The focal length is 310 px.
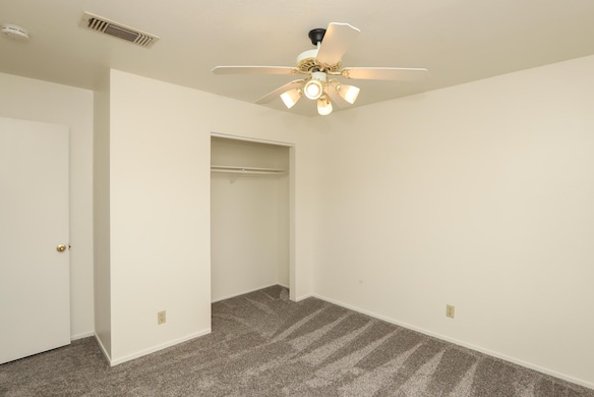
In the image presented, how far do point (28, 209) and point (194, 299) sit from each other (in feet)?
5.44

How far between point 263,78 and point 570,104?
96.4 inches

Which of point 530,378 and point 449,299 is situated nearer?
point 530,378

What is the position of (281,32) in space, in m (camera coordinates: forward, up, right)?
(1.90, 1.04, -0.10)

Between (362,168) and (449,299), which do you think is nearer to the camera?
(449,299)

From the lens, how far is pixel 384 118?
3.42 meters

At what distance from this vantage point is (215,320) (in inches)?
138

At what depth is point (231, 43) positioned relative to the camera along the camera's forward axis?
206 centimetres

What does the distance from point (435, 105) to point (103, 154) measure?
10.4ft

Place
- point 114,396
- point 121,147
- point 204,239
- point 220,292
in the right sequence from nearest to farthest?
point 114,396, point 121,147, point 204,239, point 220,292

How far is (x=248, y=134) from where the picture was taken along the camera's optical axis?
3478 millimetres

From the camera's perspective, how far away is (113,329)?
261 cm

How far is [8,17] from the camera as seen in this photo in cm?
179

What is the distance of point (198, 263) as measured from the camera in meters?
3.14

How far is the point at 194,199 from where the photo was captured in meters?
3.10

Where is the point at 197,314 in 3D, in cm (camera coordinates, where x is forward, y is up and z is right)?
(313, -116, -100)

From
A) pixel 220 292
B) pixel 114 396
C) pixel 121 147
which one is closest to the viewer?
pixel 114 396

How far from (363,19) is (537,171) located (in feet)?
6.26

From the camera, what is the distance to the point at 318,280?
4232 millimetres

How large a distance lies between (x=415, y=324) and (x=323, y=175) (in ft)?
6.75

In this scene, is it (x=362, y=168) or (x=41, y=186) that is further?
(x=362, y=168)

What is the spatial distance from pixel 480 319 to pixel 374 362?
1.07m

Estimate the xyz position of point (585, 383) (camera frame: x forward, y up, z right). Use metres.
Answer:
(2.28, -1.38, 2.16)
